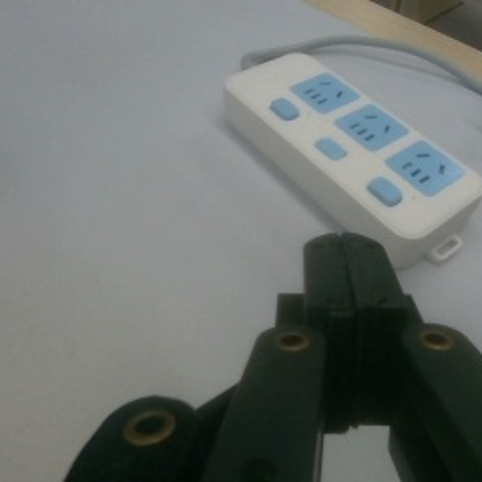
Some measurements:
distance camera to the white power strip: 23 centimeters.
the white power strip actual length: 18 centimeters.
